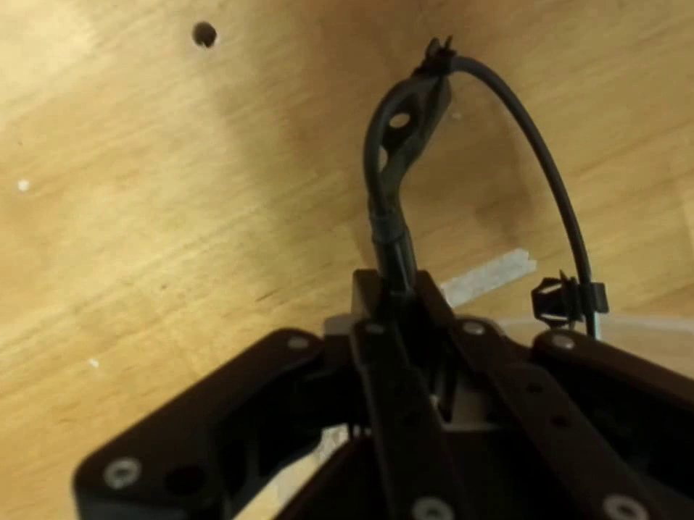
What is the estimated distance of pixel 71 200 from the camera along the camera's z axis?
9.24 inches

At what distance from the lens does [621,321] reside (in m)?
0.26

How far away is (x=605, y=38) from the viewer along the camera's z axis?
0.728ft

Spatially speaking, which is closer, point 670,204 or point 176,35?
point 176,35

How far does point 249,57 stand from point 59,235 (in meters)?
0.12

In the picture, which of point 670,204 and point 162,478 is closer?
point 162,478

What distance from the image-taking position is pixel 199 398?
9.8 centimetres

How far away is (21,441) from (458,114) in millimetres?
274

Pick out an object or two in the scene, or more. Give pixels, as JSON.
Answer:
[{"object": "black cable", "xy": [552, 166]}]

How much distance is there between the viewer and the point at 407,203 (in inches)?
9.41

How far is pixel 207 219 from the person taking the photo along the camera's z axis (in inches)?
9.38

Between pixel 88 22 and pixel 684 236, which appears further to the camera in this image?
pixel 684 236

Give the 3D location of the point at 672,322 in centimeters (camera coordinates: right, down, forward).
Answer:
(14.7, 2.9, 25.6)

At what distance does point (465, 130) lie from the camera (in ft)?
0.76

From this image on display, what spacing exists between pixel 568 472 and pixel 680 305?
213mm

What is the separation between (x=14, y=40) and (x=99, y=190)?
7.0 cm

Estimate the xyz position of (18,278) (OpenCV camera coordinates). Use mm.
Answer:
(-158, 9, 244)

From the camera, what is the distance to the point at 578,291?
0.24 m
